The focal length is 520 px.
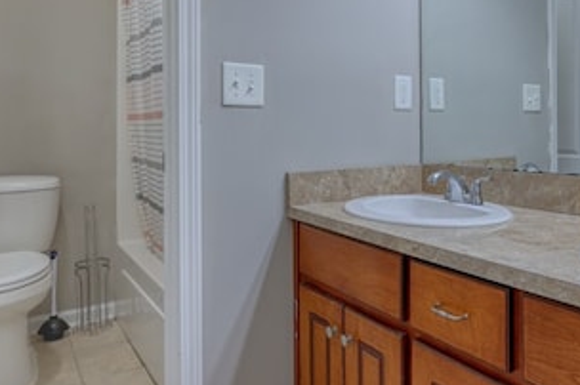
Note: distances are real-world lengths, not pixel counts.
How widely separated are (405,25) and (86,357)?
1.95 metres

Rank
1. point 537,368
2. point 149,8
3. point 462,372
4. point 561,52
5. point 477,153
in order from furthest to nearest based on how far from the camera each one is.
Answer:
point 149,8 → point 477,153 → point 561,52 → point 462,372 → point 537,368

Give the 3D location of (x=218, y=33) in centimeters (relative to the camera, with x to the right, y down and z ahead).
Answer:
(-18, -43, 142)

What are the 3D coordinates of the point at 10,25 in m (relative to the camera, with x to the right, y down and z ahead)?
(-1.27, -0.80, 2.62)

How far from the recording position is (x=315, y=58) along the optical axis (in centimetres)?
155

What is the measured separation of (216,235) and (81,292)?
1.64 metres

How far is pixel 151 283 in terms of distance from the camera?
219 centimetres

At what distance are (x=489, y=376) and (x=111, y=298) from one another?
2352mm

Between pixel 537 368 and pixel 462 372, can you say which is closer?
pixel 537 368

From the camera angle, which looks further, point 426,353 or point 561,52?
point 561,52

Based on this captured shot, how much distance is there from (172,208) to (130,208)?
1.41 metres

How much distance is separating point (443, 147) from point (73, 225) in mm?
1935

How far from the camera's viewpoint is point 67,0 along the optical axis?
270 centimetres

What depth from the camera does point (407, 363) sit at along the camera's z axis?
1129 millimetres

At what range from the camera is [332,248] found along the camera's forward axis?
1364 mm

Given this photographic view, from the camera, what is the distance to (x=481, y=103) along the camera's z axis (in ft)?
5.46

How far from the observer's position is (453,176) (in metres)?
1.53

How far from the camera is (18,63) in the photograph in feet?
8.70

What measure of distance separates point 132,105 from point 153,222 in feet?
1.99

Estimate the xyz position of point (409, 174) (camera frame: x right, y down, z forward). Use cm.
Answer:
(42, -7, 175)

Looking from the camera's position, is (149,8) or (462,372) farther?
(149,8)

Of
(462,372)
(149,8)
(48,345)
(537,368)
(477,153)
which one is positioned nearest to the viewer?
(537,368)

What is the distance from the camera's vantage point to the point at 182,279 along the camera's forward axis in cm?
146
